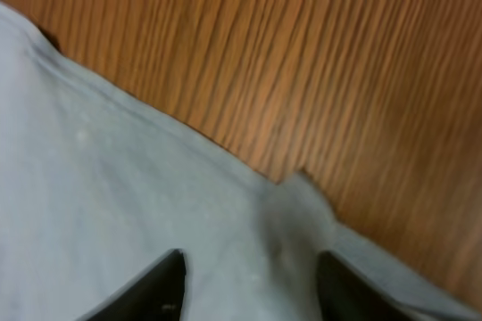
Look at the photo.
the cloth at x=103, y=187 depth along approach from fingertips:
0.093 m
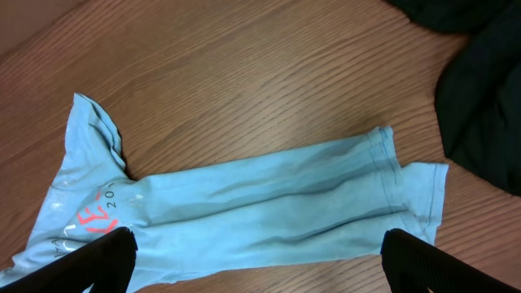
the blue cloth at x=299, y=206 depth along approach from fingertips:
0.249 m
